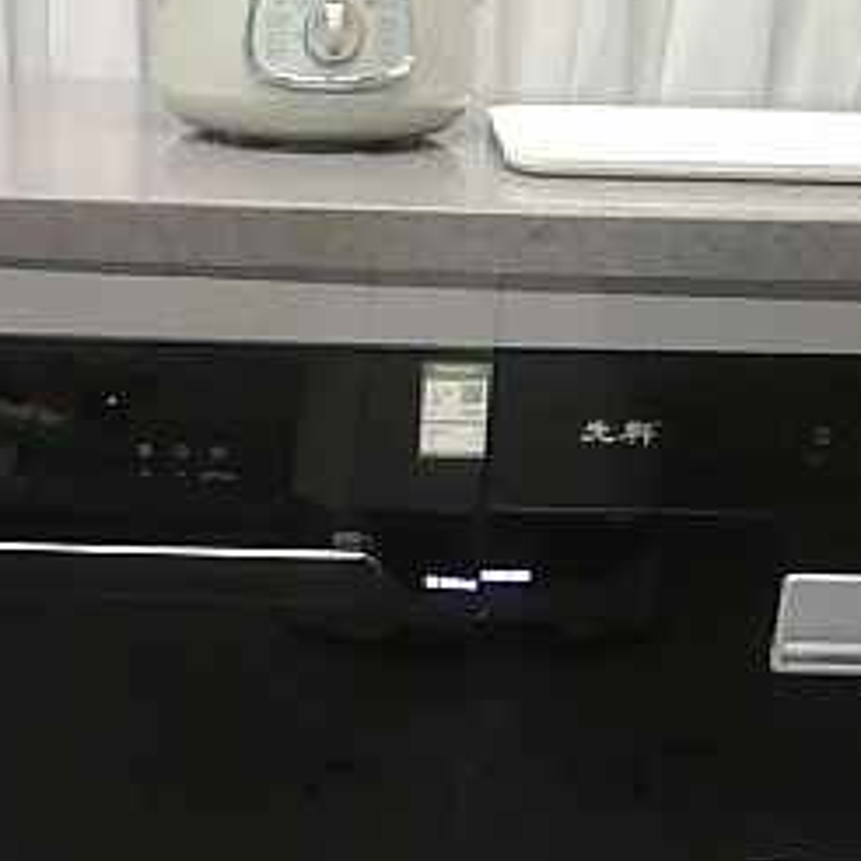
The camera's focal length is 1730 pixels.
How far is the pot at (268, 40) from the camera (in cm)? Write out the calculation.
True size ≈ 23.5 cm
Endpoints: (157, 37), (475, 46)
Size in the image = √((475 − 157)² + (46 − 37)²) = 318 px
Distance = focal length × true size ÷ size in the image = 1730 × 23.5 ÷ 318 = 127.8 cm
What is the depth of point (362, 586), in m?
1.169
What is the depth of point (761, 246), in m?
1.088
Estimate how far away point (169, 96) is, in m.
1.298
